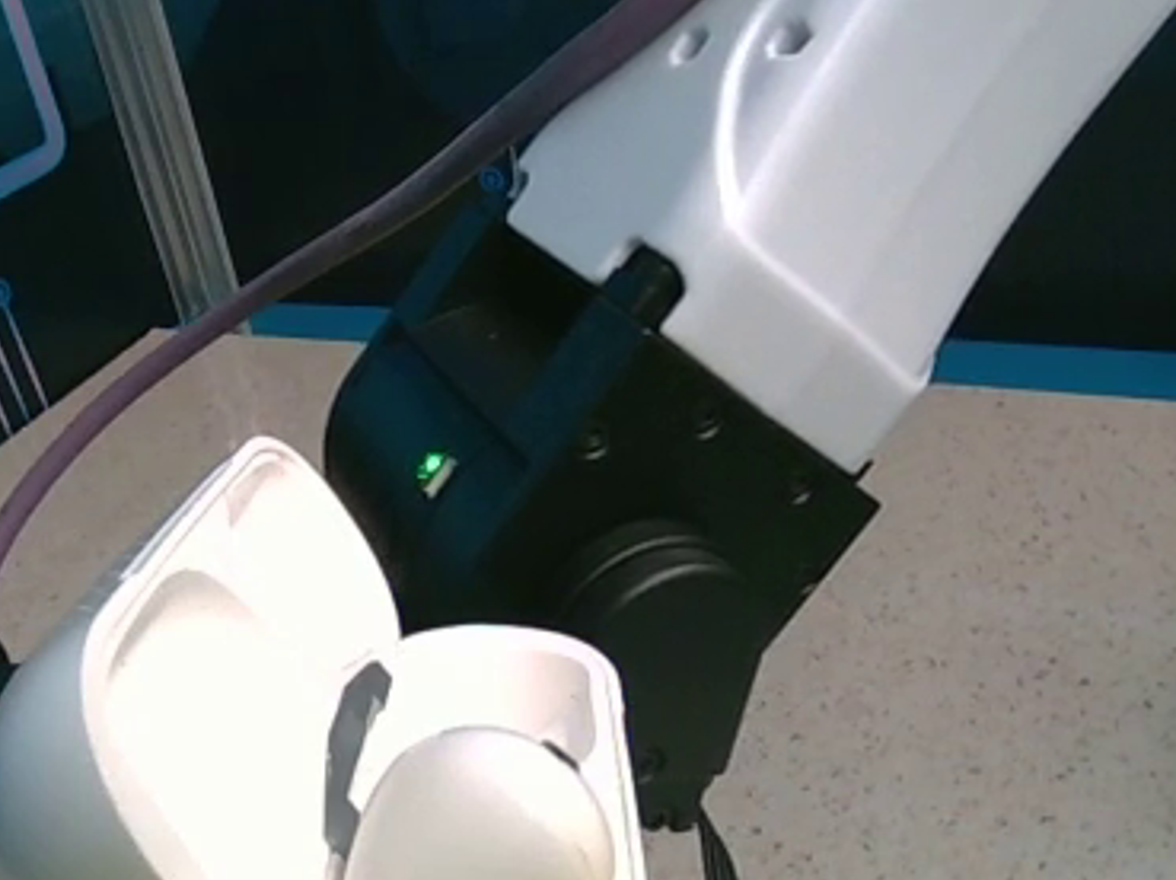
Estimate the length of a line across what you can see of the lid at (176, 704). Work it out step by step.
Real size ≈ 2.0 cm
Edges: (82, 610), (330, 858)
Apparent size = sqrt((330 - 82)^2 + (858 - 610)^2) = 351 px
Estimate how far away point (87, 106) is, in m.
0.849
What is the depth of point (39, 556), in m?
0.693
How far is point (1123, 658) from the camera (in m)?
0.489
